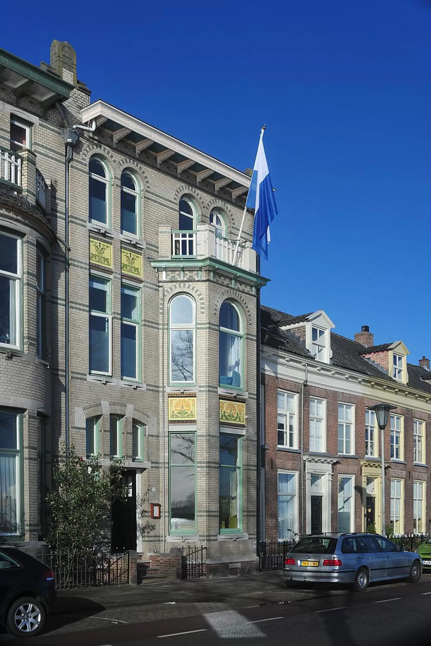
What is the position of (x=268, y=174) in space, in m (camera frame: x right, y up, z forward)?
(1.73, 4.86, 27.17)

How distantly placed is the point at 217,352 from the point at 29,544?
8.44 meters

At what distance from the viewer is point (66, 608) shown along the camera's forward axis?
53.1 ft

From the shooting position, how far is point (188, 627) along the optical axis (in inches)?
562

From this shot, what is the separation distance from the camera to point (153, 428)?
2455 cm

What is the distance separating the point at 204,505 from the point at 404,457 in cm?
1866

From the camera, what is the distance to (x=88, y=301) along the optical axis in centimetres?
2294

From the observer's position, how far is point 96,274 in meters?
23.4

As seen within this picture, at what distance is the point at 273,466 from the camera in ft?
100

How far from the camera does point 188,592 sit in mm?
20031

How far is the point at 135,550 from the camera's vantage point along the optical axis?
23.4 metres

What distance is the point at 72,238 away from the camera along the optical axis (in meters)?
22.9

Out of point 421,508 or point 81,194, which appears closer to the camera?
point 81,194

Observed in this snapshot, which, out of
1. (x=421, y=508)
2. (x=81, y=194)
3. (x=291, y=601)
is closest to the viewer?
(x=291, y=601)

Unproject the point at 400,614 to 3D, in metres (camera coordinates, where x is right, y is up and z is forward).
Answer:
(3.50, -5.53, 15.75)

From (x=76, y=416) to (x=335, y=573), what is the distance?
306 inches

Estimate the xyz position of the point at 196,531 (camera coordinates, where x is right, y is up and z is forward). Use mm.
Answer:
(-547, -6070, 24156)

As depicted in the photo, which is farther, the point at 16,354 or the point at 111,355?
the point at 111,355

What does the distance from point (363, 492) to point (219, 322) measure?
14325mm

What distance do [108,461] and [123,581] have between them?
3277mm

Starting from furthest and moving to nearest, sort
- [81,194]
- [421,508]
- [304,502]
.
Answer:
[421,508], [304,502], [81,194]

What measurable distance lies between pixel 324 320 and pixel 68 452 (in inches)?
670

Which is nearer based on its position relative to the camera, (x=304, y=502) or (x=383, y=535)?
(x=383, y=535)
